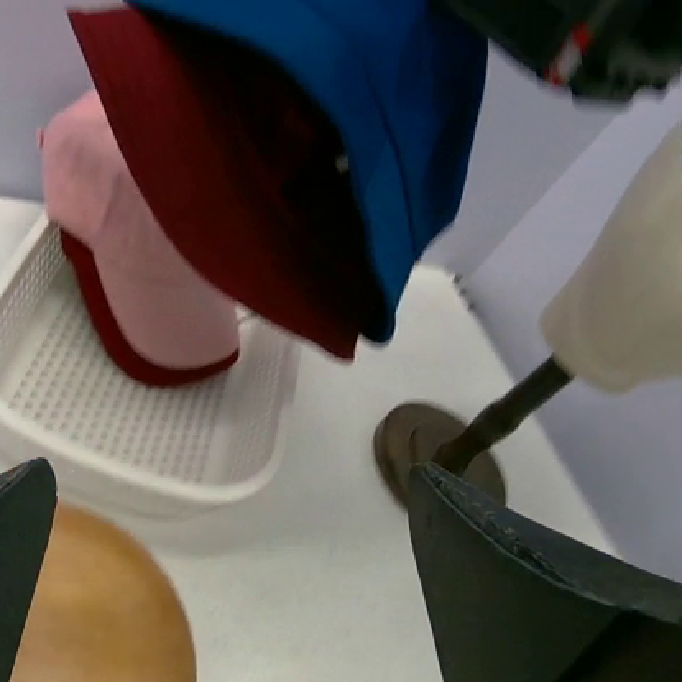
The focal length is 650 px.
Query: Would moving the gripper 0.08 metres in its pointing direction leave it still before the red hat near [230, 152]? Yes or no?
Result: Yes.
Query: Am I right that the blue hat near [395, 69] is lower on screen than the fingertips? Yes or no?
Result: No.
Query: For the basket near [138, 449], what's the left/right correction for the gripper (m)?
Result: 0.094 metres to the left.
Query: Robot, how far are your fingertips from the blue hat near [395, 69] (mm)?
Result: 218 millimetres.
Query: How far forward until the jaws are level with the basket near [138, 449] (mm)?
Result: 222 millimetres.
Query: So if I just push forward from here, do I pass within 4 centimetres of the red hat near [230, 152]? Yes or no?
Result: Yes.
